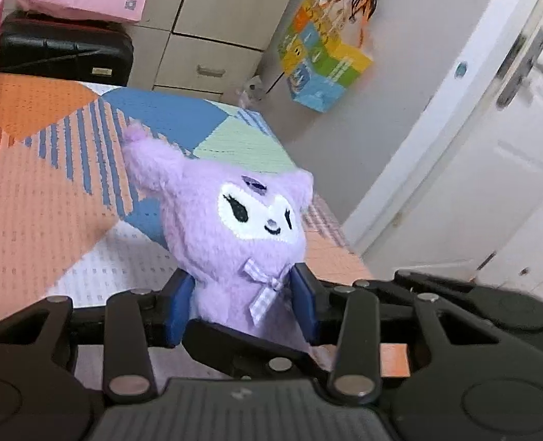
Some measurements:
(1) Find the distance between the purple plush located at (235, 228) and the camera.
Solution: In camera coordinates, the purple plush located at (235, 228) has a depth of 0.146 meters.
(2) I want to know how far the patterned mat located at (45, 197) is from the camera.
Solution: The patterned mat located at (45, 197) is at a depth of 0.245 meters.
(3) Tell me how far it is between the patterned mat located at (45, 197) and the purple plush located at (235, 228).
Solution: Between the patterned mat located at (45, 197) and the purple plush located at (235, 228), the distance is 0.181 meters.
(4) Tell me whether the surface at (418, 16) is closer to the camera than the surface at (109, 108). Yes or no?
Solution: No
